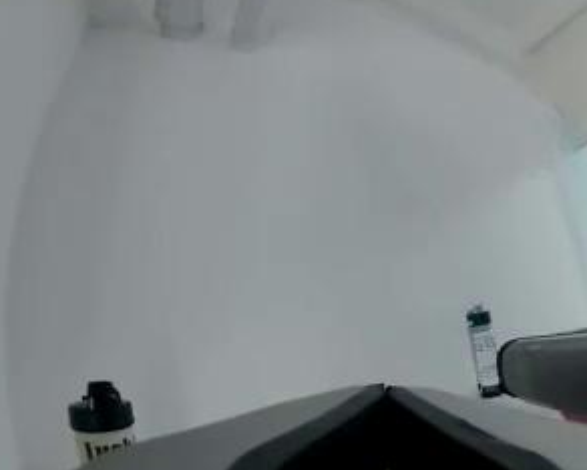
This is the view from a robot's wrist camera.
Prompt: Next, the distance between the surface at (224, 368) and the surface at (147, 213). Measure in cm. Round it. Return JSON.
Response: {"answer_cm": 33}

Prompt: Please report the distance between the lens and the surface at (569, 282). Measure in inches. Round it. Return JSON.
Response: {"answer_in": 36}

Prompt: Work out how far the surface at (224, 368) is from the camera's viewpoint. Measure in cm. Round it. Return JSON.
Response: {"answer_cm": 56}

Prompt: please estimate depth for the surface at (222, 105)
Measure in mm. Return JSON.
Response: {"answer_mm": 755}

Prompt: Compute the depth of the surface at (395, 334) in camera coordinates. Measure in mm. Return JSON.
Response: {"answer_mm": 662}

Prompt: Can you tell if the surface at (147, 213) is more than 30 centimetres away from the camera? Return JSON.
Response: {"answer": true}

